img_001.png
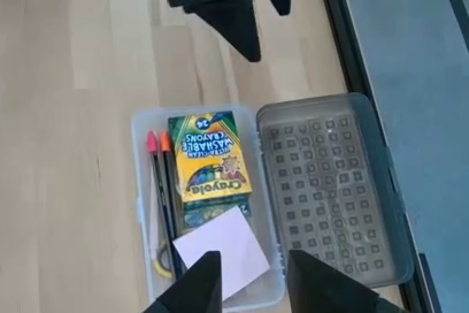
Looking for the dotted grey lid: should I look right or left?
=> Right.
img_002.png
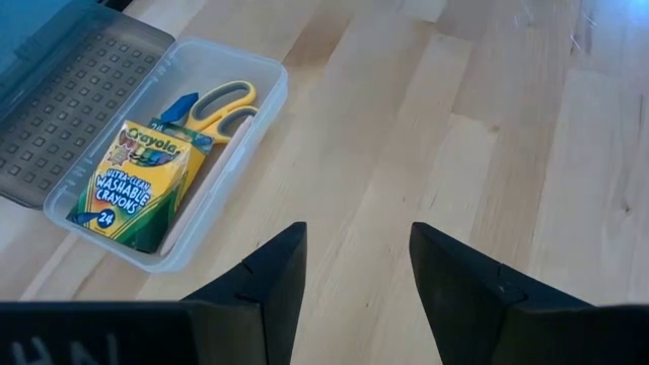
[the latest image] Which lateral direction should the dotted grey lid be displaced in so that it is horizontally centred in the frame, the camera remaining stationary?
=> Right.
